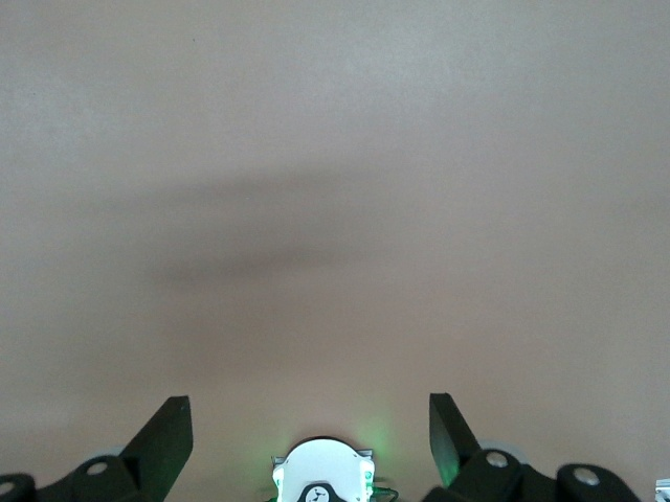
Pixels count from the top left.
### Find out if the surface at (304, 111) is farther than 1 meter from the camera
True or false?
False

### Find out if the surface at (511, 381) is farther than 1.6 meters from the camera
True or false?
False

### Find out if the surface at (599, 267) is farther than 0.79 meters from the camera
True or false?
False

